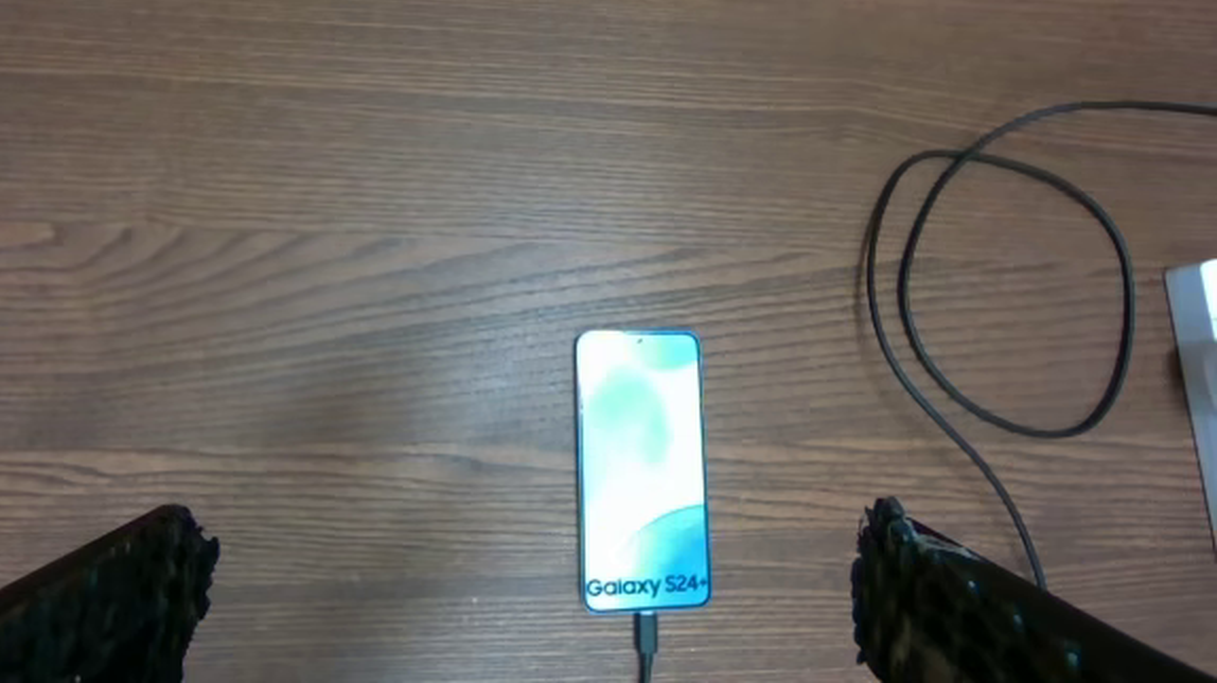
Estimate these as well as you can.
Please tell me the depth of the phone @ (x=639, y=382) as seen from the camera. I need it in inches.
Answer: I'd say 16.0 inches.
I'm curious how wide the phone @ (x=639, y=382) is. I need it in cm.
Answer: I'd put it at 7.4 centimetres.
